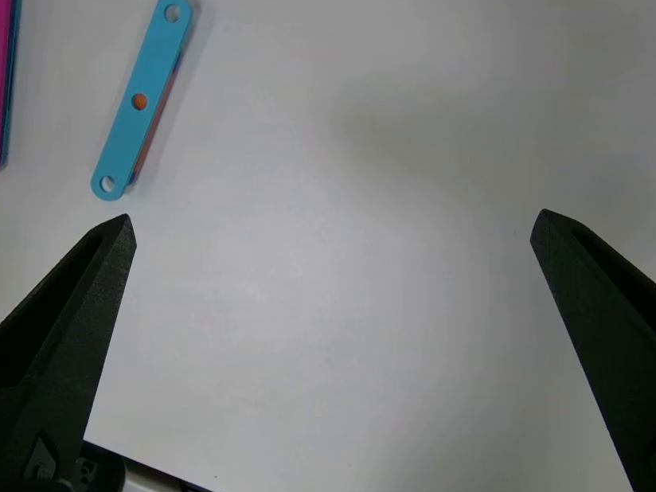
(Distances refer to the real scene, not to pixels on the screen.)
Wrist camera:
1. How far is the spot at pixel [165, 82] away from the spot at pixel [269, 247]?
approx. 10.8 cm
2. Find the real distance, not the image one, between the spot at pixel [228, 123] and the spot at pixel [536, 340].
approx. 21.2 cm
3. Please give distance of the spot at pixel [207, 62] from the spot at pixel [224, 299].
approx. 13.7 cm
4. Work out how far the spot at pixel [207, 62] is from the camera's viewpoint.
approx. 28.8 cm
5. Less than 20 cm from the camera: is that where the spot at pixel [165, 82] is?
no
